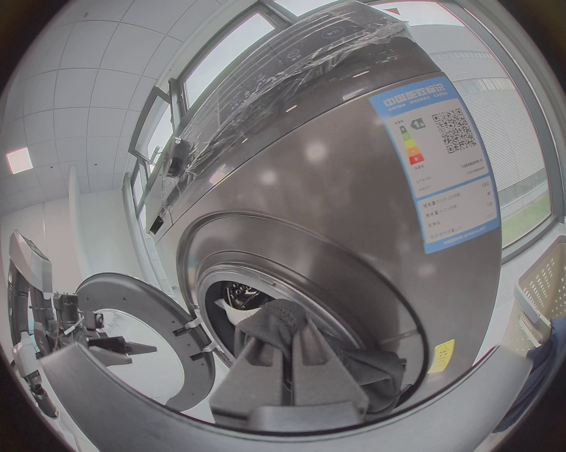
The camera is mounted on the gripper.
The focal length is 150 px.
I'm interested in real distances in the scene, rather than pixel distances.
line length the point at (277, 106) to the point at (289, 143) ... 0.03 m
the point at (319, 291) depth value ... 0.13 m
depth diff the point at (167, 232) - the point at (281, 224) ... 0.12 m
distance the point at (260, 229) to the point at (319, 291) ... 0.08 m
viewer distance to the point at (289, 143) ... 0.11 m
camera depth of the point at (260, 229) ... 0.15 m
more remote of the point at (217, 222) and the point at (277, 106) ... the point at (217, 222)
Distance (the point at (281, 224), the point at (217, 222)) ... 0.09 m
